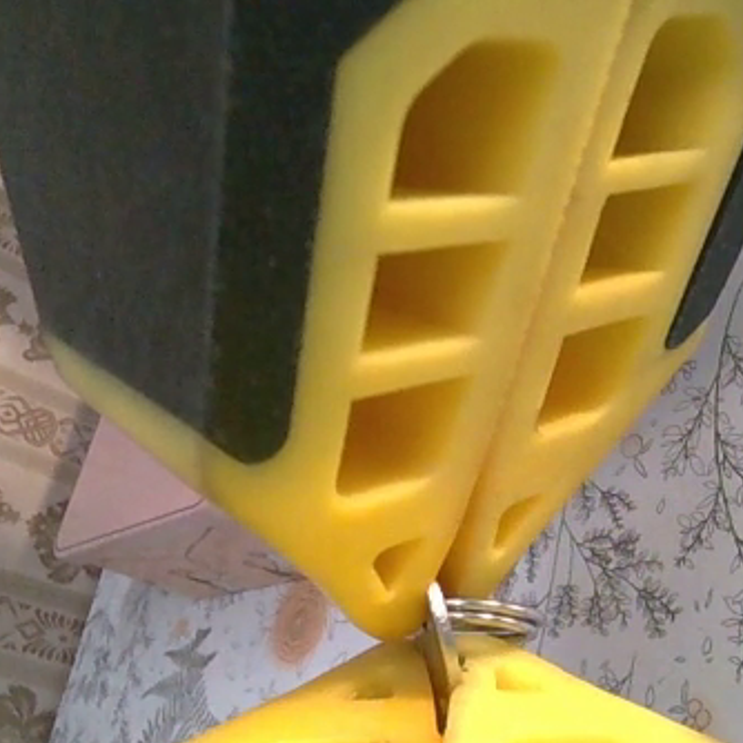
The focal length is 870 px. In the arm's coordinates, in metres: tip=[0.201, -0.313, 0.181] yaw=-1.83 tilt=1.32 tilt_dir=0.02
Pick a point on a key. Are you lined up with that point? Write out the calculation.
Key: pixel (437, 626)
Where the gripper would land if it went straight down: right of the picture
Error right in the picture ≈ 0.013 m (measured parallel to the ground, though from here the point appears left of the landing spot)
Error up in the picture ≈ -0.003 m
Picture right, in the arm's axes = (cos(yaw), sin(yaw)) = (cos(-1.83), sin(-1.83)) = (-0.256, -0.967)
Picture up, in the arm's axes = (-sin(yaw), cos(yaw)) = (0.967, -0.256)
Move = error right × picture right + error up × picture up = 0.013 × (-0.256, -0.967) + (-0.003) × (0.967, -0.256) = (-0.006, -0.012) m
New position = tip + move = (0.201, -0.313) + (-0.006, -0.012) = (0.195, -0.325) m
Distance to move = √((-0.006)² + (-0.012)²) = 0.013 m
Lined up (within 0.02 m)? 0.013 < 0.02, so yes
